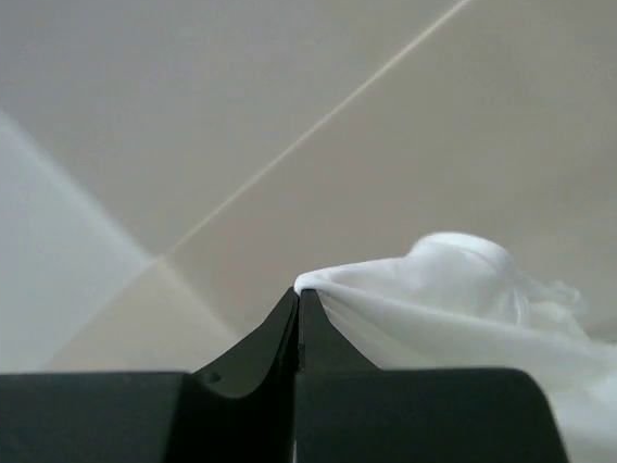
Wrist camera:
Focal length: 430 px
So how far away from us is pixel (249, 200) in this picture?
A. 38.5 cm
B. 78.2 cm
B.
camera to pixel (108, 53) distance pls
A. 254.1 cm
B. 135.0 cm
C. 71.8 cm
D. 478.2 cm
C.
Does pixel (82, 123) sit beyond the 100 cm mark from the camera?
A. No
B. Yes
A.
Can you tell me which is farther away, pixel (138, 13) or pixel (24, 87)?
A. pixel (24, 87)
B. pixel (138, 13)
A.
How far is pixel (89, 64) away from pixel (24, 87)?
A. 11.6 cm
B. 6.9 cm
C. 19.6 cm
C.
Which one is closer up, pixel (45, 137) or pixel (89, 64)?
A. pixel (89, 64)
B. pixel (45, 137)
A.
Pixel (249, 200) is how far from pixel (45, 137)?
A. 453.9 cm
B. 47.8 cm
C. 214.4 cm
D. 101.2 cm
B.
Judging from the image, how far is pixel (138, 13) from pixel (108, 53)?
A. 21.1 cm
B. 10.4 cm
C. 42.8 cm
B.
